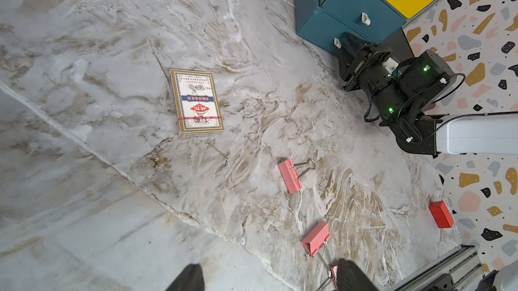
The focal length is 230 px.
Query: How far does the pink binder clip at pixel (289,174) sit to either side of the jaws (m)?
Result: From here, 0.030 meters to the right.
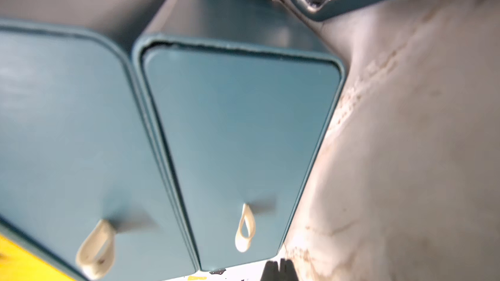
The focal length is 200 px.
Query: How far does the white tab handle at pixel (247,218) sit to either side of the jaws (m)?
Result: From here, 0.020 meters to the left.
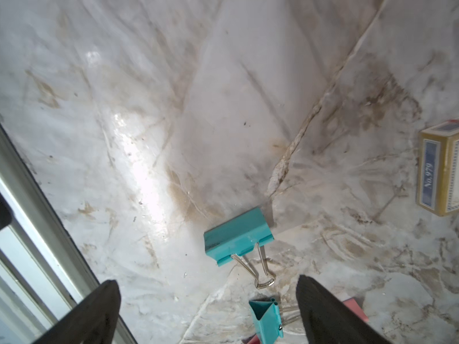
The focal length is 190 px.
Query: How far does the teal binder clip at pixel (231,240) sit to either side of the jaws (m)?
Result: From here, 0.018 meters to the right.
